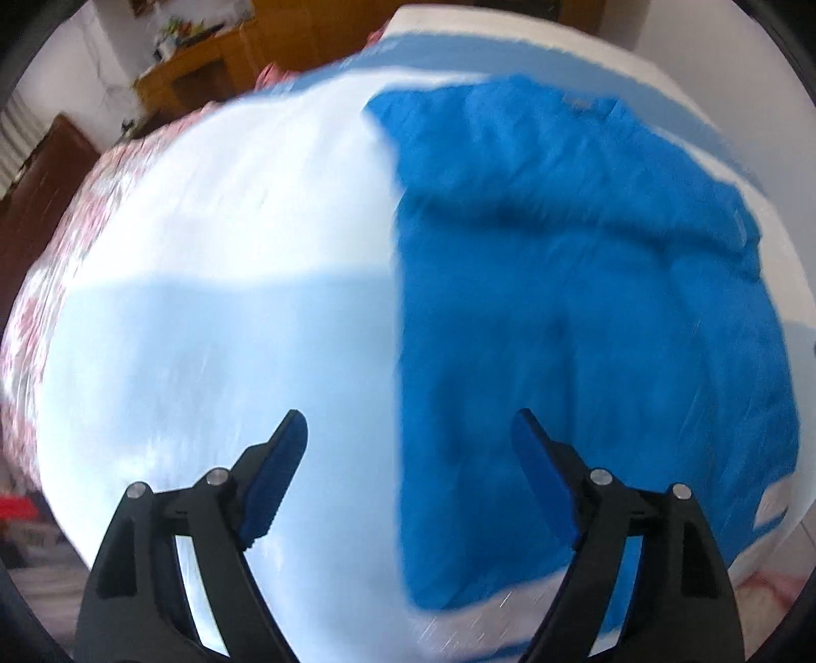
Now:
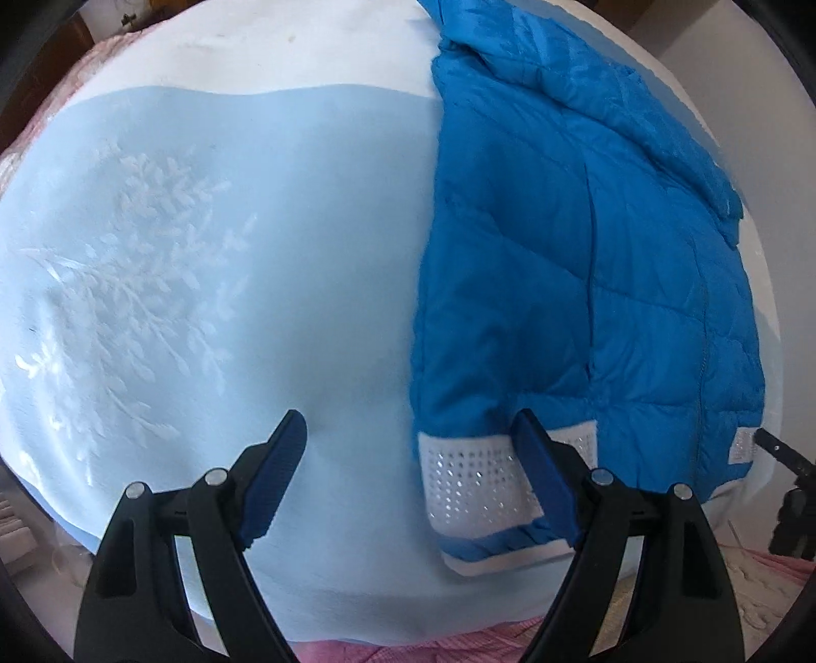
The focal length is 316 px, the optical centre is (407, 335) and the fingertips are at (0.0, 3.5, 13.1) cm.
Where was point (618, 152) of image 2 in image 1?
[607, 258]
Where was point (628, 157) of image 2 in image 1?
[619, 258]
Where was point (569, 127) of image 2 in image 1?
[547, 256]
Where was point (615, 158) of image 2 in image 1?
[603, 271]
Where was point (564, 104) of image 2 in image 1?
[541, 225]
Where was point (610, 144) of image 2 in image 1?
[598, 252]
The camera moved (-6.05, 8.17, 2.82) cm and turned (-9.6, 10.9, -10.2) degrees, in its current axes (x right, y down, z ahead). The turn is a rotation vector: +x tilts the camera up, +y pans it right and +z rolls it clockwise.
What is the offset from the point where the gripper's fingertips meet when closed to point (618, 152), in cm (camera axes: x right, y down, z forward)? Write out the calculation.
Same point in image 1: (607, 258)
Lens distortion: too large to triangulate
Estimated depth ≈ 17.0 cm
Right of the camera ≈ 16.2 cm
Down from the camera ≈ -14.1 cm
Offset = (right, down, depth) - fingertips = (16.2, -14.1, 17.0) - (0.0, 3.5, 13.1) = (16.2, -17.6, 3.9) cm
Would the fingertips close on that exact spot? no
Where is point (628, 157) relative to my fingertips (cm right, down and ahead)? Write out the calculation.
Same point in image 1: (619, 258)
Lens distortion: too large to triangulate
Estimated depth ≈ 17.1 cm
Right of the camera ≈ 17.3 cm
Down from the camera ≈ -14.0 cm
Offset = (right, down, depth) - fingertips = (17.3, -14.0, 17.1) - (0.0, 3.5, 13.1) = (17.3, -17.5, 4.0) cm
Would the fingertips close on that exact spot? no
